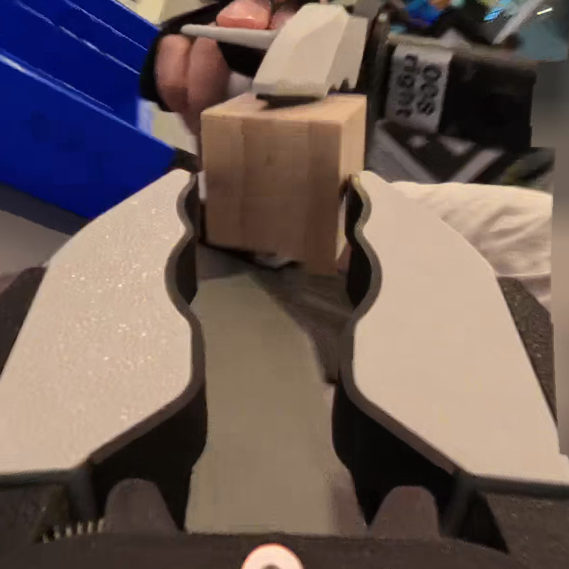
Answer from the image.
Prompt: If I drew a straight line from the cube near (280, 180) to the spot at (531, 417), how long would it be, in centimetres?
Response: They're about 8cm apart.

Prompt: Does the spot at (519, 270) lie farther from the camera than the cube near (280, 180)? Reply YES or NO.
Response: YES

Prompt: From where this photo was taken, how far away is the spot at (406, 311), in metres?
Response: About 0.09m.

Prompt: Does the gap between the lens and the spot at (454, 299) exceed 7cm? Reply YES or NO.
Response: YES

